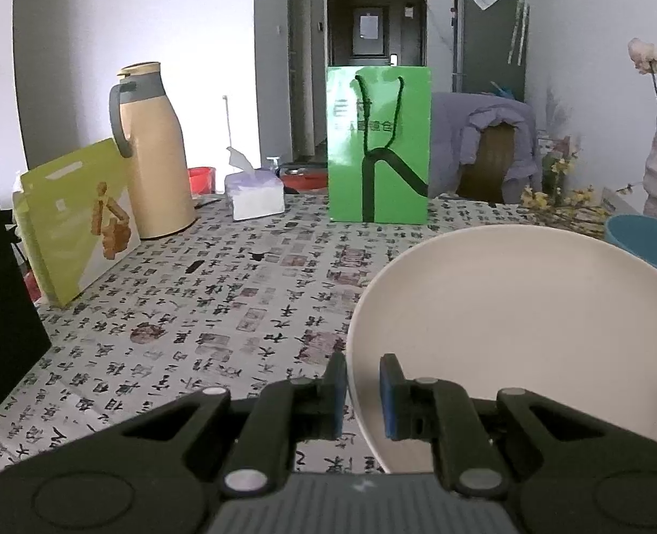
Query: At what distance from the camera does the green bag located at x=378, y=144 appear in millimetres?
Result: 654 millimetres.
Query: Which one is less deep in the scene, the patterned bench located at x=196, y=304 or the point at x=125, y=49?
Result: The patterned bench located at x=196, y=304.
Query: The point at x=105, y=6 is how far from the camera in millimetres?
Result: 2538 millimetres.
